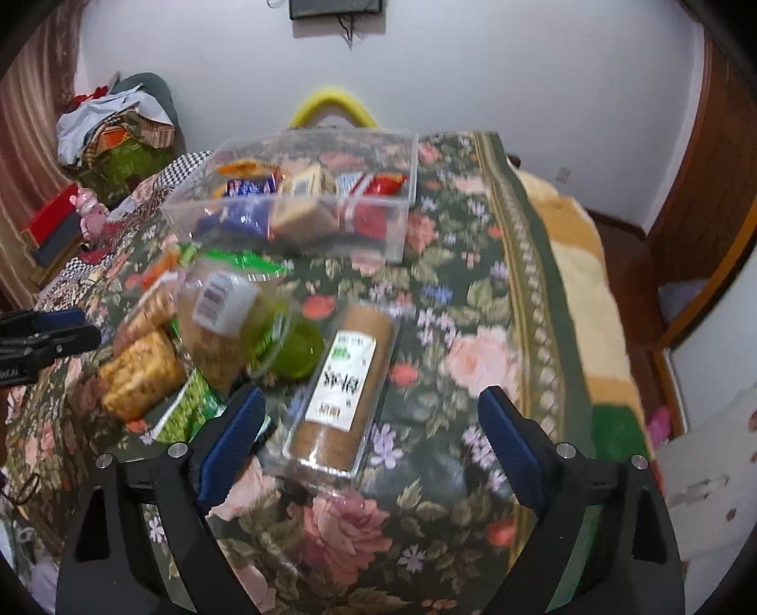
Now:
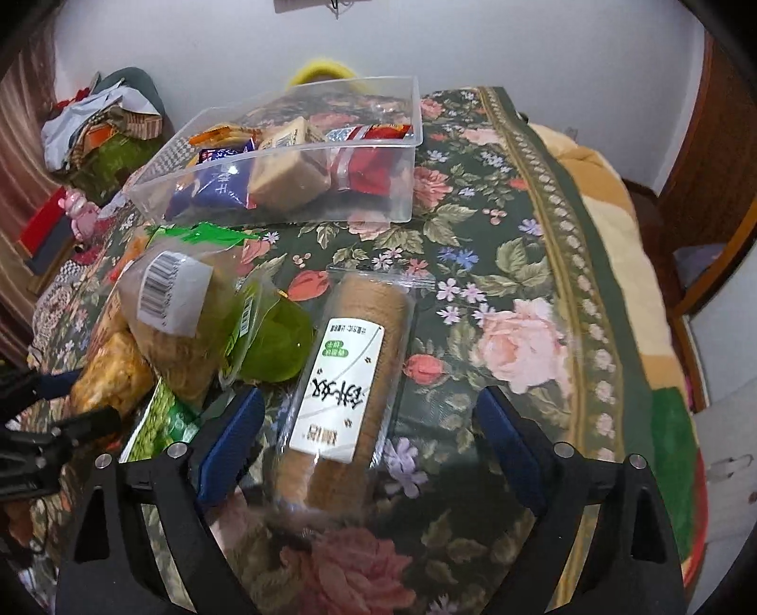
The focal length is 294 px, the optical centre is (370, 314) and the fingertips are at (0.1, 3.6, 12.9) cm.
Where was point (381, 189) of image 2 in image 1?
[379, 233]
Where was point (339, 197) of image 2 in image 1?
[345, 237]
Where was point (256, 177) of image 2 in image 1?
[277, 213]
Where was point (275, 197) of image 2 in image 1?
[292, 233]
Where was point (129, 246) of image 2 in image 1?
[159, 257]
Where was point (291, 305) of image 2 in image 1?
[306, 321]
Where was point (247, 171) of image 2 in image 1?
[269, 206]
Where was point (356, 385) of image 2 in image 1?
[355, 378]
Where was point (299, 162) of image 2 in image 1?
[316, 207]
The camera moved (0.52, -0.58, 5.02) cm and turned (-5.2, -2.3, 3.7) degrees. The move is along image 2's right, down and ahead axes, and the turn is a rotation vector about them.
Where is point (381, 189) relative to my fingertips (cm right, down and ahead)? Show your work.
Match in image 1: (379, 233)
Lens distortion: too large to triangulate
Depth by eye ≈ 18.0 cm
Right of the camera ≈ 0.7 cm
Down from the camera ≈ -8.1 cm
From the fingertips = (right, down, depth) - fingertips = (0.7, -8.1, 18.0) - (0.1, 3.6, 12.9) = (0.6, -11.7, 5.1) cm
Between the fingers? no
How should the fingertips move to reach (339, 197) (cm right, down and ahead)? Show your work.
Match in image 1: (345, 237)
Lens distortion: too large to triangulate
Depth by eye ≈ 19.1 cm
Right of the camera ≈ -2.1 cm
Down from the camera ≈ -8.0 cm
From the fingertips = (right, down, depth) - fingertips = (-2.1, -8.0, 19.1) - (0.1, 3.6, 12.9) = (-2.2, -11.6, 6.2) cm
Between the fingers? no
